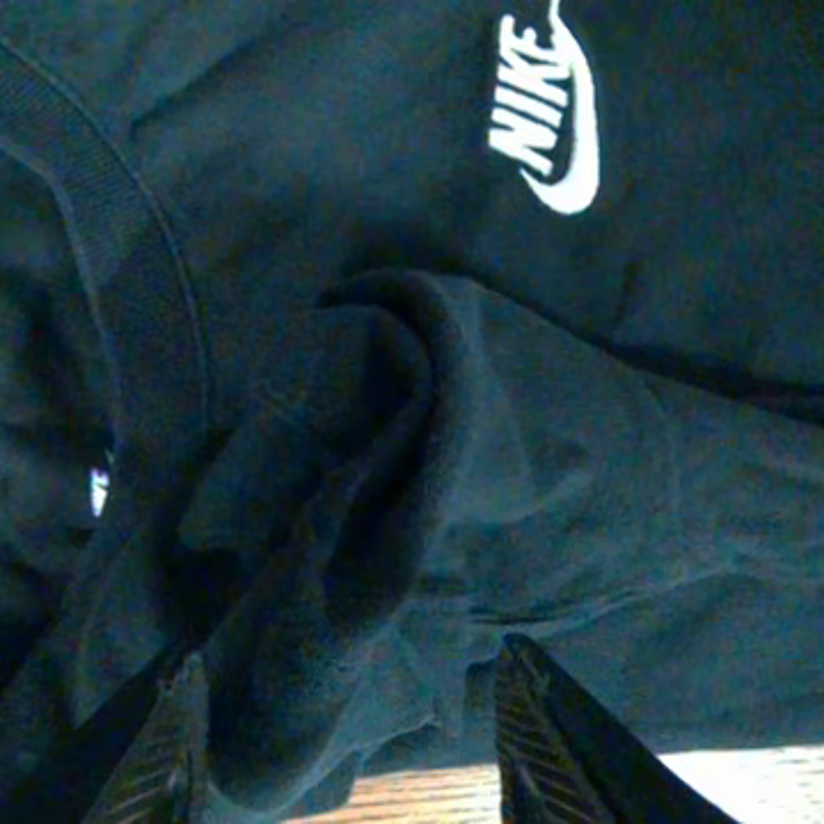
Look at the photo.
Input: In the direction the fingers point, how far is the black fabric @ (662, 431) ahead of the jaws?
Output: 6.8cm
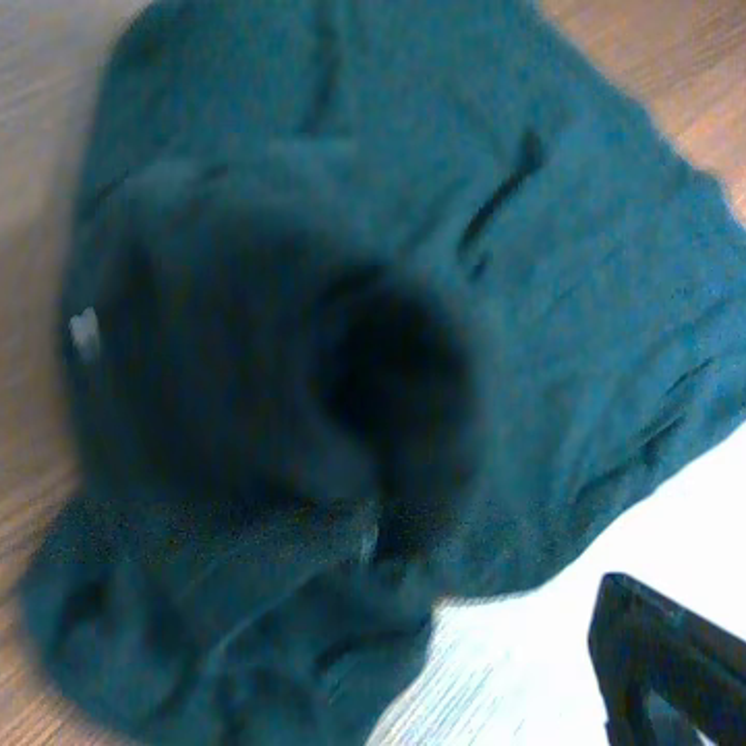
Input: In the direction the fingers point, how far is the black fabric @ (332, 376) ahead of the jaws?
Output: 5.8cm
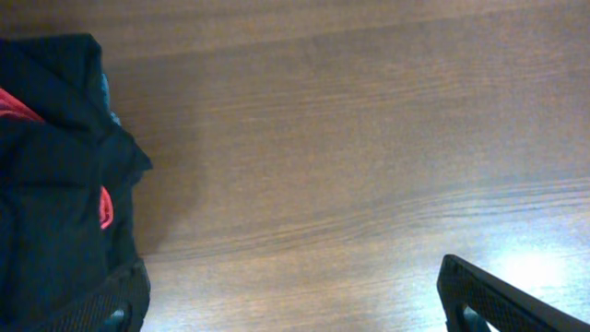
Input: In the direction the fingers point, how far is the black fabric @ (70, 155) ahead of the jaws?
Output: 16.5cm
